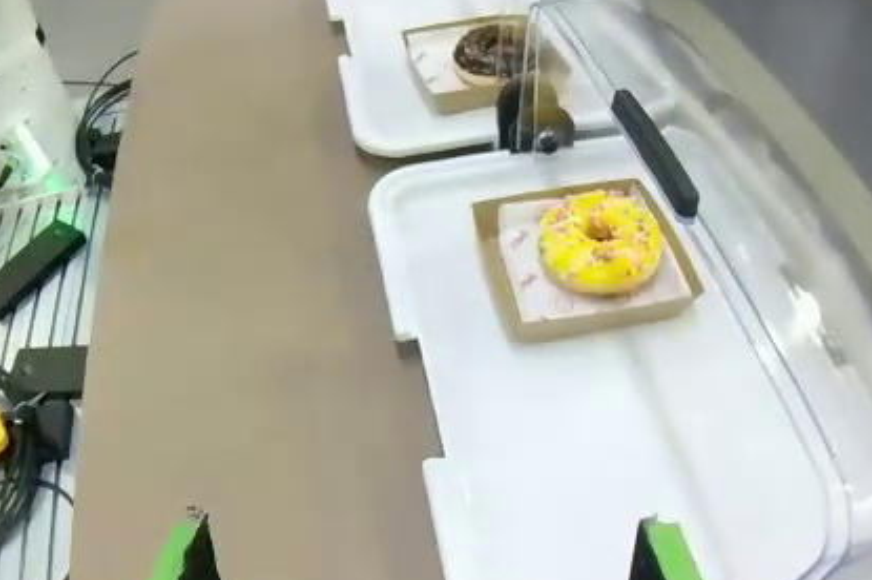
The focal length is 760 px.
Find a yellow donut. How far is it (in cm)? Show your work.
Location: (601, 244)
Opposite edges: (541, 243), (662, 243)
Span in pixels = 662 − 541 = 121 px
True span ≈ 9.2 cm
Distance from the camera = focal length × true span ÷ span in pixels = 760 × 9.2 ÷ 121 = 57.8 cm
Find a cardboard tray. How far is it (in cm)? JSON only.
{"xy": [625, 314], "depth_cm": 51.5}
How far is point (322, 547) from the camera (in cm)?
45.4
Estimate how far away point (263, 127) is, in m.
0.742
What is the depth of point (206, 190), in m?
0.688
